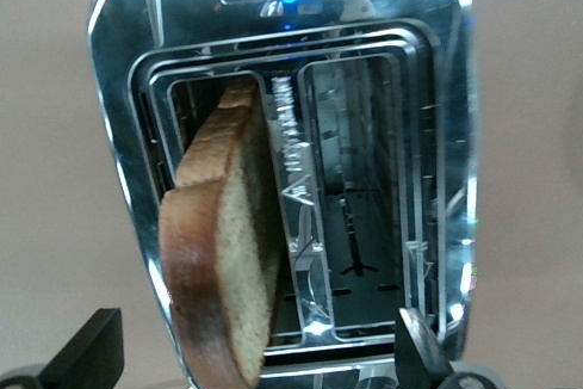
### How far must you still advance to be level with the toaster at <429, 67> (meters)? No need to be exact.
0.02 m.

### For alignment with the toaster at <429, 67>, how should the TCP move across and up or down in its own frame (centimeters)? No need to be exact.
6 cm right, then 9 cm up.

